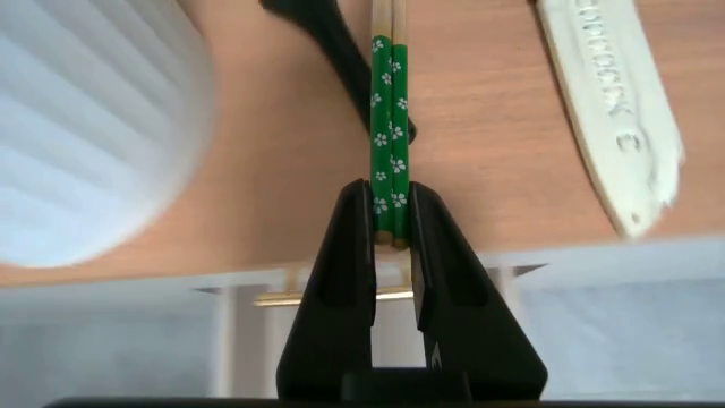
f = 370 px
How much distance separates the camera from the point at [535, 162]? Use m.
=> 0.185 metres
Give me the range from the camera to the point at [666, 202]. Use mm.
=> 165 millimetres
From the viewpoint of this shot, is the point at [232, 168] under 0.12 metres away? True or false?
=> false
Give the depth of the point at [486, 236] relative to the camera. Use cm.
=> 17.5 centimetres
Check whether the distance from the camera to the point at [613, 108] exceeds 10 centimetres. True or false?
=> true
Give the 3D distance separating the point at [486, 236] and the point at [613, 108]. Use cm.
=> 8.9 centimetres
